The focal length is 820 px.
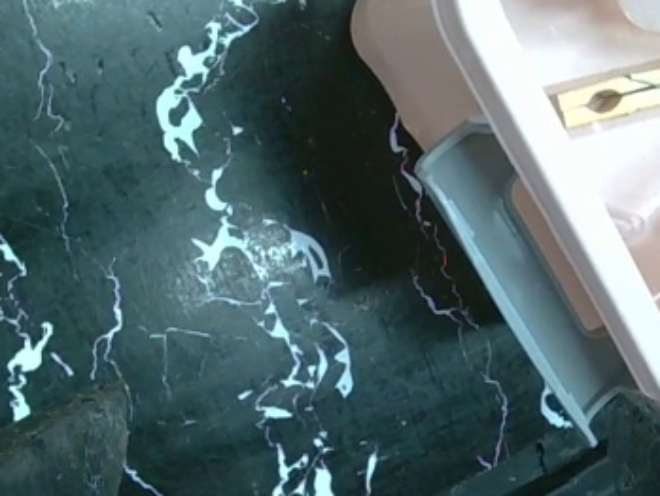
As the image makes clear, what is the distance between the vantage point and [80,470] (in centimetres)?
12.8

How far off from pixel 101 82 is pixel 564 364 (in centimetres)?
19.3

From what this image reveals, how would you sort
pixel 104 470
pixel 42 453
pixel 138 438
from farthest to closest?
pixel 138 438 > pixel 104 470 > pixel 42 453

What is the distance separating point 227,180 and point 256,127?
2.4 centimetres

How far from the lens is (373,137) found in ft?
1.129

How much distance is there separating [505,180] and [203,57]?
0.477 feet

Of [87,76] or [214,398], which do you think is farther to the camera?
[214,398]

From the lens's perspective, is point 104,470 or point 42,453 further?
point 104,470

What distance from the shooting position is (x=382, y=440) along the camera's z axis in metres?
0.369

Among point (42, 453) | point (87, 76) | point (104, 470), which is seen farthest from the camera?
point (87, 76)

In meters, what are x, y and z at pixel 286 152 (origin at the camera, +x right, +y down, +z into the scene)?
(-0.017, -0.038, 0.333)

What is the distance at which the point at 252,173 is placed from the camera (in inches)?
13.02

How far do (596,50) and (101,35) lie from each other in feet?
0.691

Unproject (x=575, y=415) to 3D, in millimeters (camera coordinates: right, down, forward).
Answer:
(73, 50, 237)

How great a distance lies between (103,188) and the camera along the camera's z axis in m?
0.313

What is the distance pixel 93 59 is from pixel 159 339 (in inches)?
4.27

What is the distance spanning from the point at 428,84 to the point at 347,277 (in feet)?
0.330

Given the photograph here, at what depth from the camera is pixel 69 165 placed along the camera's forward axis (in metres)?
0.308

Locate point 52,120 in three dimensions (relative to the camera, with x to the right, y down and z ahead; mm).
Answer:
(-100, -45, 304)

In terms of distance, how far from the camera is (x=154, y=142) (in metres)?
0.317

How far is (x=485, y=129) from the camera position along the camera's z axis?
0.722 feet

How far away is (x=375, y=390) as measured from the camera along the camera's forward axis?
36.4 cm

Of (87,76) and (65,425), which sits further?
(87,76)
